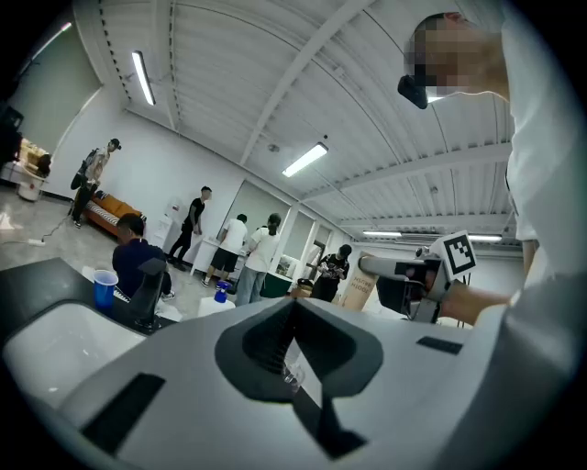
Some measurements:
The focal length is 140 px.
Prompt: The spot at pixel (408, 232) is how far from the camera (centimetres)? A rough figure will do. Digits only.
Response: 335

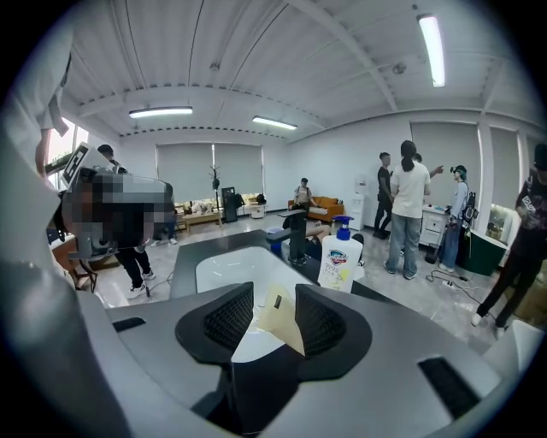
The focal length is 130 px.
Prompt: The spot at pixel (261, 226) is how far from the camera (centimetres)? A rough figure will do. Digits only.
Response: 342

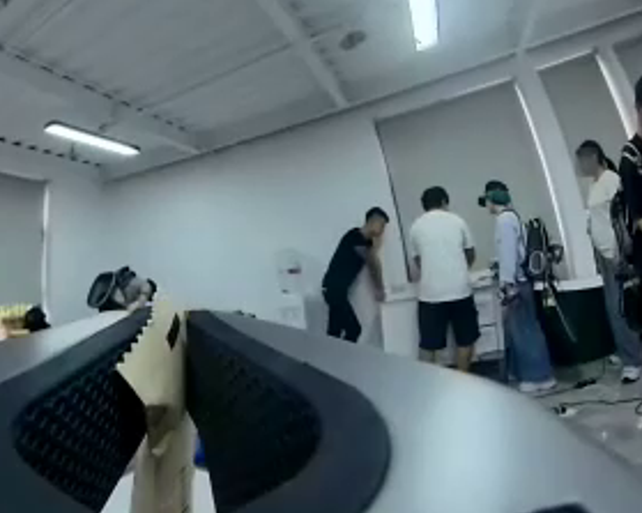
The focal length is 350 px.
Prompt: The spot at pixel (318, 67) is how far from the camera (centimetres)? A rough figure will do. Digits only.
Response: 273

